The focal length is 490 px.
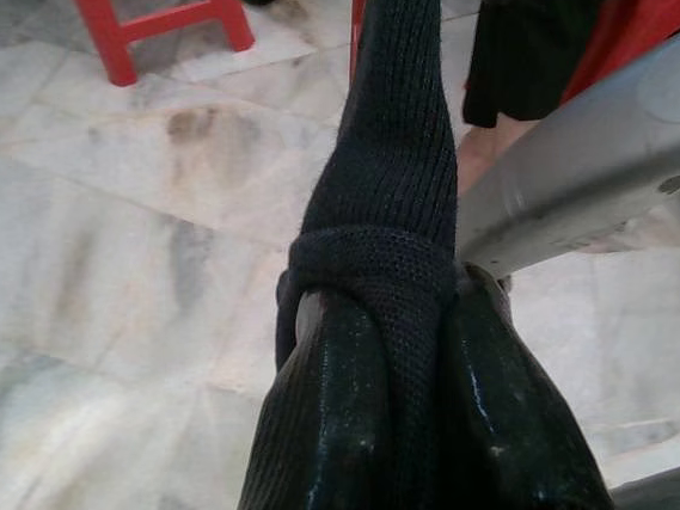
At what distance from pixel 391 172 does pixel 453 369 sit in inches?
1.49

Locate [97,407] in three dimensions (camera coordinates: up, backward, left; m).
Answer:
(-0.255, -0.811, 0.404)

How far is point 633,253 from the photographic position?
0.903m

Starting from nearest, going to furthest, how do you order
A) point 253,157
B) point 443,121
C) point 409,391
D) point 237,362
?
point 409,391 < point 443,121 < point 237,362 < point 253,157

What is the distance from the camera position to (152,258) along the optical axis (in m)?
0.924

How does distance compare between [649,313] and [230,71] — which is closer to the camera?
[649,313]

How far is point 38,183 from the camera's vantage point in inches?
38.78

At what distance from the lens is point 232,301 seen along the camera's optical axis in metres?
0.893

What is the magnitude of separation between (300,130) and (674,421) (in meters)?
0.900

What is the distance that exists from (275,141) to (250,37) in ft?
0.979

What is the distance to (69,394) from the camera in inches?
32.29

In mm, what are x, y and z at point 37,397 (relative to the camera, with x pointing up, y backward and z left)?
(-238, -819, 505)

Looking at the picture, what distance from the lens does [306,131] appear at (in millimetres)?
1061

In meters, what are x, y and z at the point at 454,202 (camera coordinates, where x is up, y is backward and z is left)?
(0.010, -0.087, -0.021)

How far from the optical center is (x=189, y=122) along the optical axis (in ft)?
3.475

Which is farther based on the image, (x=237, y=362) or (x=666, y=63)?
(x=237, y=362)

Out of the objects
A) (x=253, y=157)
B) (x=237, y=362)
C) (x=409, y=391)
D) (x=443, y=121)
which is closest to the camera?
(x=409, y=391)

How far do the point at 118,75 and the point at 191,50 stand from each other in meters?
0.179

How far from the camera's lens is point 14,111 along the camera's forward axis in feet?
3.464

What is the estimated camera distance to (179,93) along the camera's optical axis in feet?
3.584

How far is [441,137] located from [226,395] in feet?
2.646

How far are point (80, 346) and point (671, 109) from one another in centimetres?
90.3

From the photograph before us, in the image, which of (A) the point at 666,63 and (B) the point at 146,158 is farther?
(B) the point at 146,158
